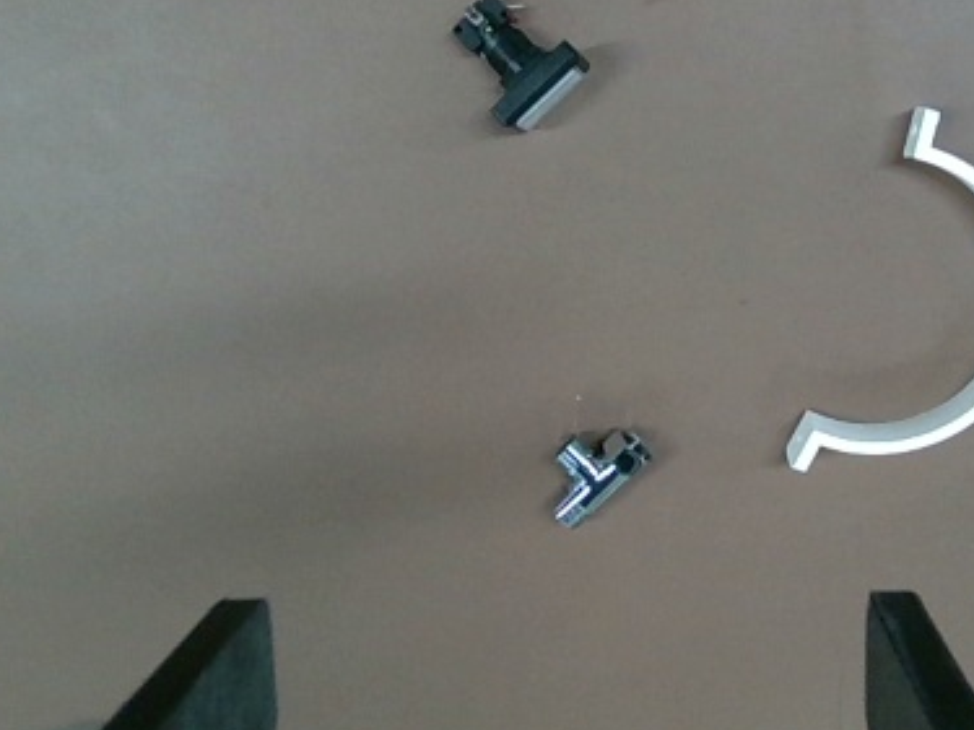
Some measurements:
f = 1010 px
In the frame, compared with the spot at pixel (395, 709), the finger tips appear higher.
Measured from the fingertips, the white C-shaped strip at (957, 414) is 40 centimeters away.
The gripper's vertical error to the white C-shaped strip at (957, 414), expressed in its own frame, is 6 centimeters down.
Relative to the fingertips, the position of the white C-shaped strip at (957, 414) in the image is higher.
